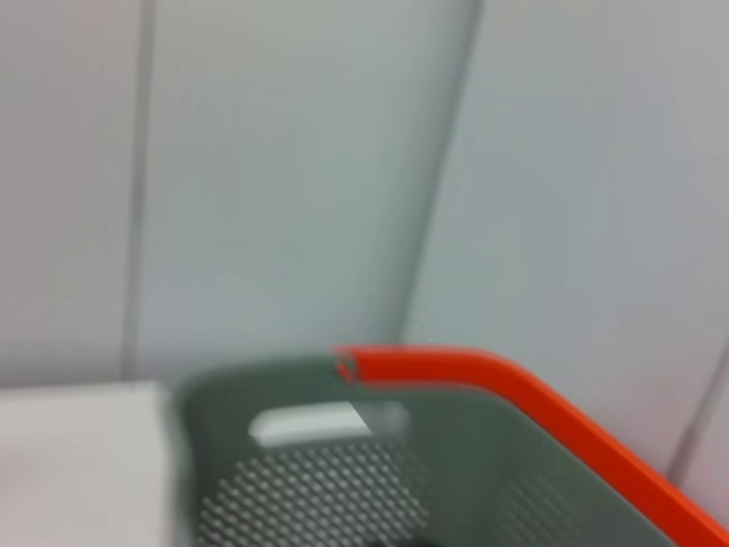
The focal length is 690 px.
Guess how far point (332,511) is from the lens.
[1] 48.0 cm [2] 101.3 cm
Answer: [1]
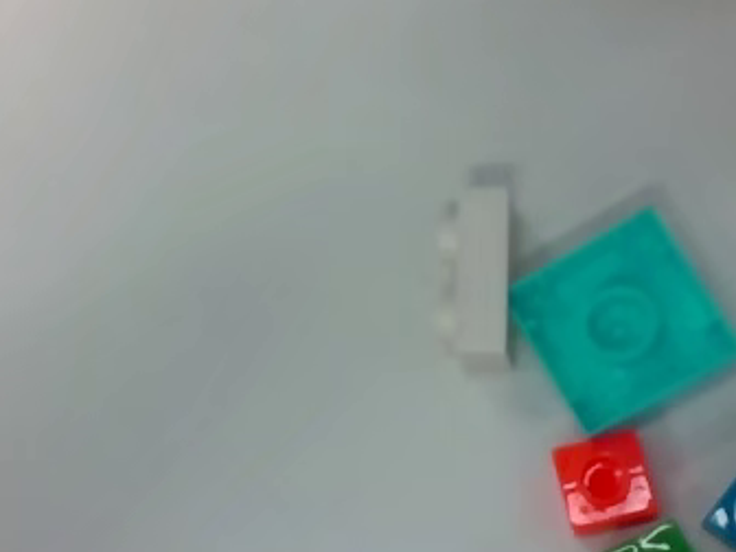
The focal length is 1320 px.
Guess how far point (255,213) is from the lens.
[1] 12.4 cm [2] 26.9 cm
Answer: [2]
